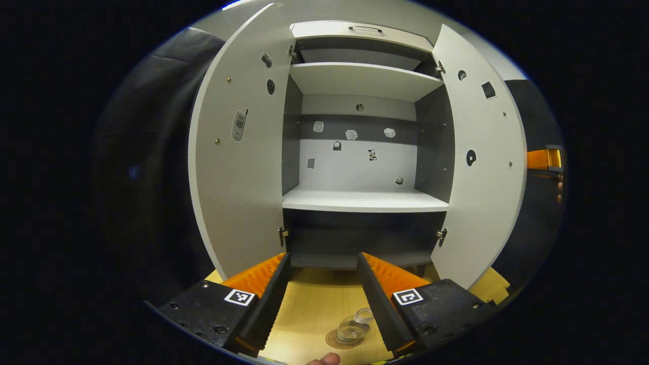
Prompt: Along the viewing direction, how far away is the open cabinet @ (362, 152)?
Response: 61.7 centimetres

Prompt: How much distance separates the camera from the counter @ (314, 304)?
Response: 35.9 centimetres

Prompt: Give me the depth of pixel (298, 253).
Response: 45.3 centimetres

